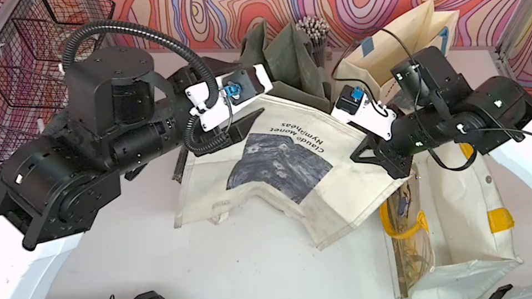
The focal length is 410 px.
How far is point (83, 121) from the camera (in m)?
0.357
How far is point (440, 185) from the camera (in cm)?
83.9
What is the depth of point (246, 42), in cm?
86.4
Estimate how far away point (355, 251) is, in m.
0.857
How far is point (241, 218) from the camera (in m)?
0.909
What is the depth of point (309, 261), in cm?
84.6
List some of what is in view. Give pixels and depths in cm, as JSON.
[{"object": "black cup of sticks", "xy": [314, 29], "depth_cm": 101.9}]
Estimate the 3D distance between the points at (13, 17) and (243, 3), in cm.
55.4
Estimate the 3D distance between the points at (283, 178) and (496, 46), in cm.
86.8
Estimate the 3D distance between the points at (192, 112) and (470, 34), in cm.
107.2
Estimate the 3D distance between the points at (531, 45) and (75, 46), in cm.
117.5
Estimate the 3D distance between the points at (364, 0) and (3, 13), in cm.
84.7
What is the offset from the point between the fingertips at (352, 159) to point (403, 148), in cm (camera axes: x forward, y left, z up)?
-9.7, -5.7, 3.2
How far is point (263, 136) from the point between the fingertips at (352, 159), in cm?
15.2
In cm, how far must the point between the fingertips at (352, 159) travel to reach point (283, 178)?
16.5
